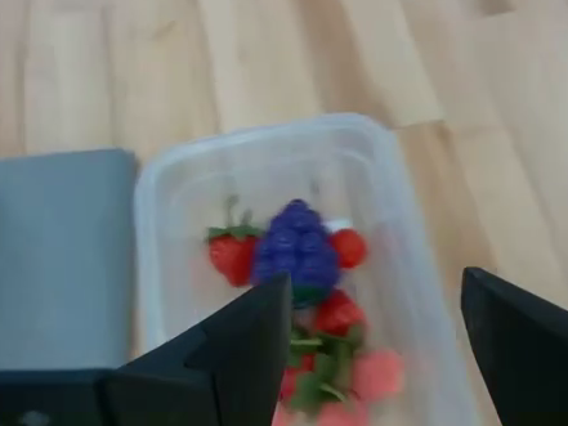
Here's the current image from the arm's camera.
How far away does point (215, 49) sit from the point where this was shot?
Around 32.1 cm.
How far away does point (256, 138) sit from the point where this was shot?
Around 19.9 cm.
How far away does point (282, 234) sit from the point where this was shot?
Around 22.4 cm.
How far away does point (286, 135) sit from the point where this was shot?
Around 20.0 cm.
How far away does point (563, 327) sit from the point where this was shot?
Around 6.5 cm.
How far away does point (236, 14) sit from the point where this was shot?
Around 33.0 cm.
